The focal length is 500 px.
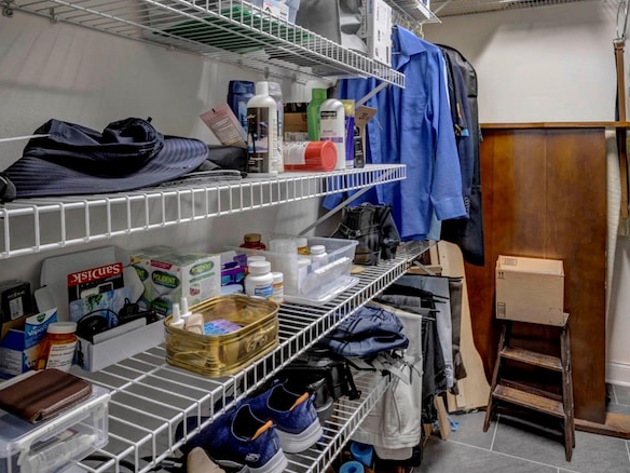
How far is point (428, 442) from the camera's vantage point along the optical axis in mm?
2268

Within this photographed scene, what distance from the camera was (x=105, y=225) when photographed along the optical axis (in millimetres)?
1100

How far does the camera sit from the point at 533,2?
267 centimetres

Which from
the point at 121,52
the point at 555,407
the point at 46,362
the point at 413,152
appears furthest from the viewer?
the point at 555,407

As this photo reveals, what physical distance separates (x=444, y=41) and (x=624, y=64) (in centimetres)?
95

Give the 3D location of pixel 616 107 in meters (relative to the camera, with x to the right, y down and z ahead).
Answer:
(1.55, -0.66, 2.56)

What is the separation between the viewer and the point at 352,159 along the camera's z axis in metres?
1.46

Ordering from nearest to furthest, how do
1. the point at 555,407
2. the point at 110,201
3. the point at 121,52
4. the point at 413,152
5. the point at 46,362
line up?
the point at 110,201 → the point at 46,362 → the point at 121,52 → the point at 413,152 → the point at 555,407

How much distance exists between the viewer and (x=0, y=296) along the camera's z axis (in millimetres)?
865

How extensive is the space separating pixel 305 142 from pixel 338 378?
67cm

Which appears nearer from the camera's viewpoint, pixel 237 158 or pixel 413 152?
pixel 237 158

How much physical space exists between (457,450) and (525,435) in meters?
0.37

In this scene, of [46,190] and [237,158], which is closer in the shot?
[46,190]

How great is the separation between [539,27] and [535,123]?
25.2 inches

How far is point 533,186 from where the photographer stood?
8.32 feet

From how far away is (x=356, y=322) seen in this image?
61.5 inches

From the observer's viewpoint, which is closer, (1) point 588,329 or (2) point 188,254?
(2) point 188,254

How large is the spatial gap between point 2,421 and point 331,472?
134 centimetres

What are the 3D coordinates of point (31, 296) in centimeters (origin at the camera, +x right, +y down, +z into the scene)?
(-52, 11, 94)

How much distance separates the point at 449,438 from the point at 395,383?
2.78 feet

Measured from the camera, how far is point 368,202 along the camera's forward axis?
76.3 inches

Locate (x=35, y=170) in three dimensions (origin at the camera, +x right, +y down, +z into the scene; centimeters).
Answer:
(-38, -9, 69)

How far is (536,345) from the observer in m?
2.54
